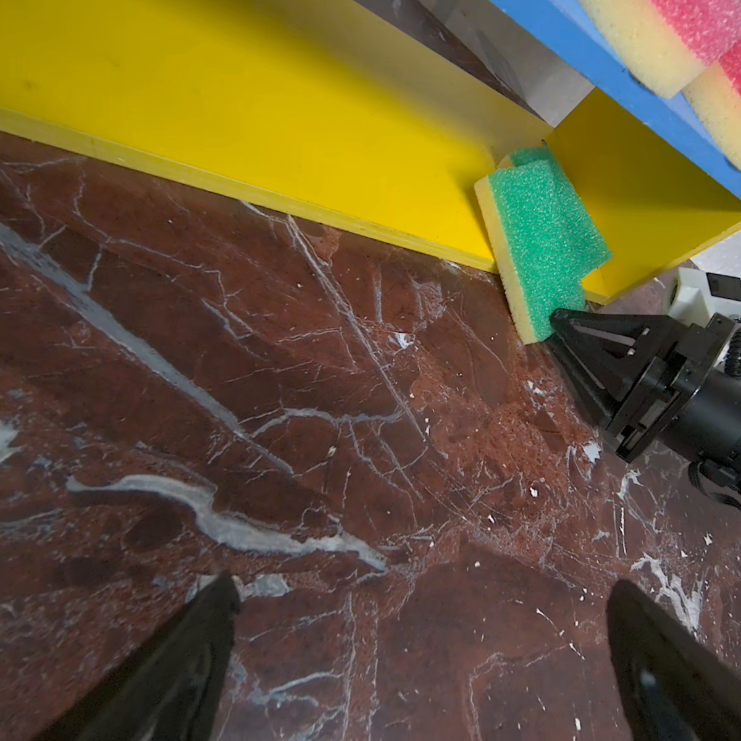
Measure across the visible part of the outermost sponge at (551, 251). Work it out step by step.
Actual span ≈ 13.2 cm
Edge pixels: (521, 150), (568, 308)
Span in pixels = √((568 − 521)² + (308 − 150)²) = 165 px
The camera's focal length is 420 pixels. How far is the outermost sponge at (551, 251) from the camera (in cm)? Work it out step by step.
Distance from the camera = focal length × actual span / span in pixels = 420 × 13.2 / 165 = 33.6 cm
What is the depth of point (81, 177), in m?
0.178
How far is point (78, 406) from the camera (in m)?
0.151
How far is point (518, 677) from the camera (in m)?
0.214
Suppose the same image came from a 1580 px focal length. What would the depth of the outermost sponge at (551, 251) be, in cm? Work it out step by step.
Distance from the camera = focal length × actual span / span in pixels = 1580 × 13.2 / 165 = 126.4 cm
